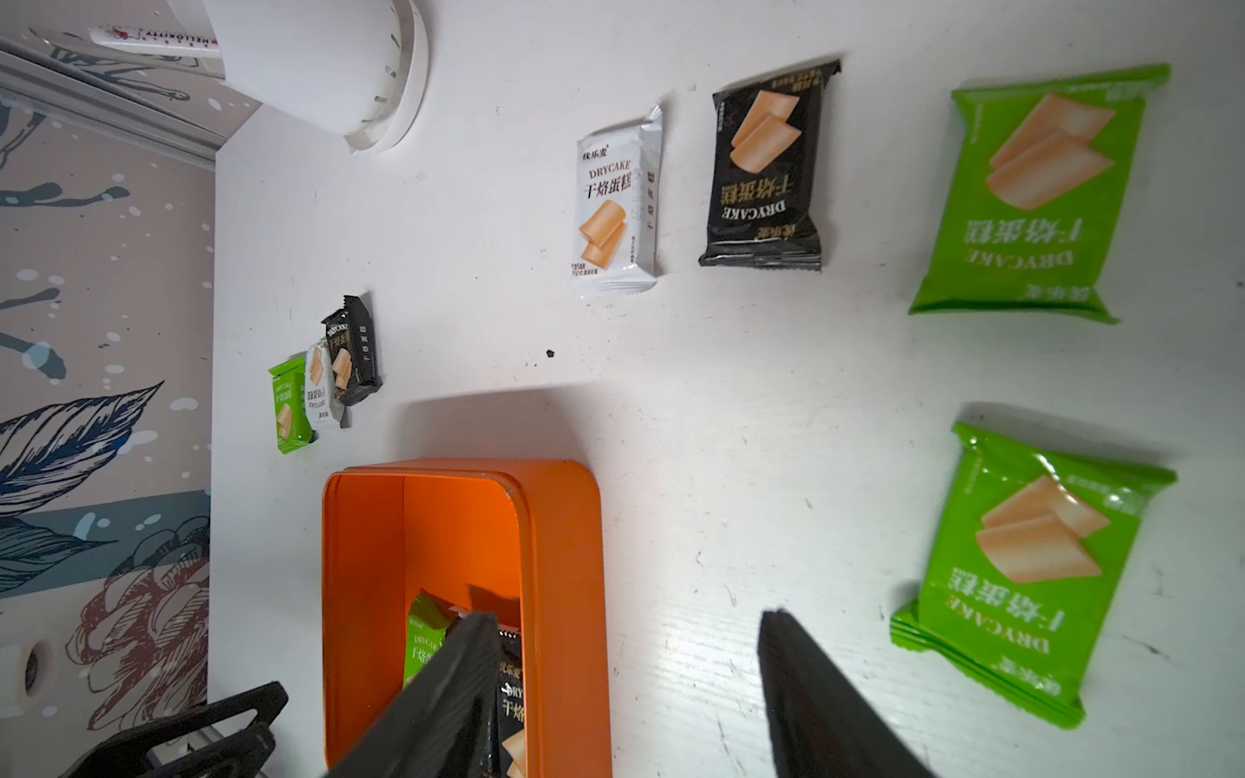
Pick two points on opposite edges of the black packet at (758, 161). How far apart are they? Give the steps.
Physical size ≈ 4.3 cm
Opposite edges: (714, 157), (814, 166)
Size in the image = sqrt((814 - 714)^2 + (166 - 157)^2) = 100 px
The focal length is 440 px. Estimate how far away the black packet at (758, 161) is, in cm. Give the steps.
Distance = focal length * physical size / size in the image = 440 * 4.3 / 100 = 18.9 cm
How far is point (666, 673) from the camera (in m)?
0.22
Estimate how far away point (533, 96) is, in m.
0.28
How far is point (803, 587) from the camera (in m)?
0.19
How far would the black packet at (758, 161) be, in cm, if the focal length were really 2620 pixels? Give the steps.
Distance = focal length * physical size / size in the image = 2620 * 4.3 / 100 = 112.7 cm
